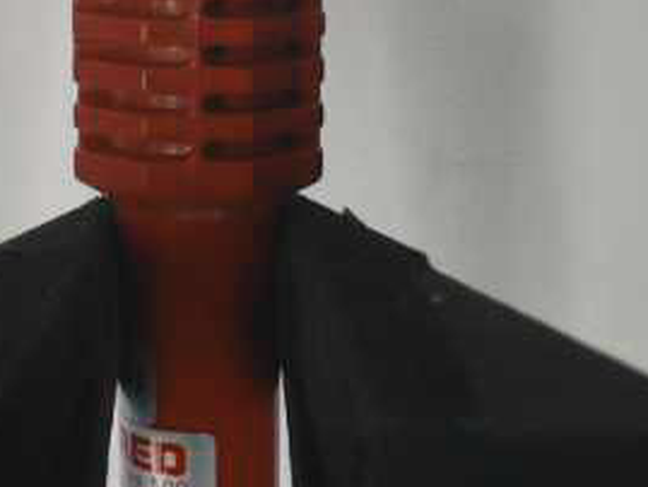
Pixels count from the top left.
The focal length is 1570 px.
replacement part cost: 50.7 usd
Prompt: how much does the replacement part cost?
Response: the replacement part costs 50.7 usd.

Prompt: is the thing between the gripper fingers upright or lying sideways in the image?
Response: upright in the image

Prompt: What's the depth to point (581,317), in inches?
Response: 9.7

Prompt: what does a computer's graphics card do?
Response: it renders images and video so they can be shown on a screen.

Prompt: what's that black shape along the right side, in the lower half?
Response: it looks like one of the gripper's fingers.

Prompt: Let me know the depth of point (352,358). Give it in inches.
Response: 4.0

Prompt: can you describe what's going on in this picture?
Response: two dark gripper fingers are on either side of a reddish-orange object with a ribbed, slotted upper part and a narrower section below. part of a label with red lettering shows near the bottom. the background is a plain pale grey and the image is a bit blurry.

